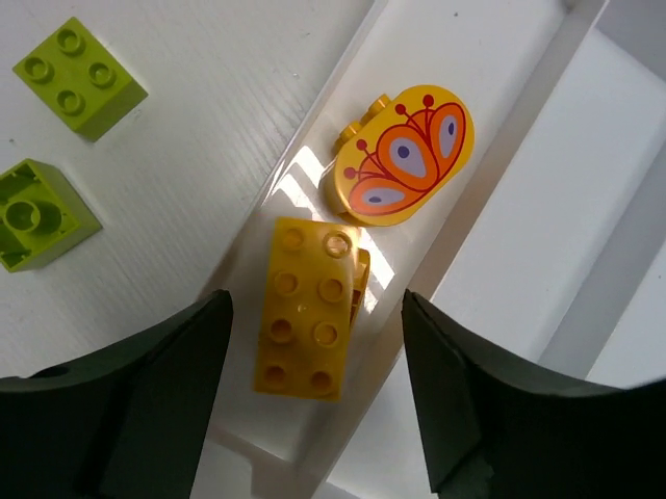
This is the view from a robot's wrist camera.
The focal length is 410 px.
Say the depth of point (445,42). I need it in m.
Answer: 0.190
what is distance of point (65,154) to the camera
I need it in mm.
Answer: 174
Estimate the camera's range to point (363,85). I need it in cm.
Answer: 18.6
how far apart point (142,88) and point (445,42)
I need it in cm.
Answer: 13.8
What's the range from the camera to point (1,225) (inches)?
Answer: 6.1
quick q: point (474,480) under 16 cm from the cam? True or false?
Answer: true
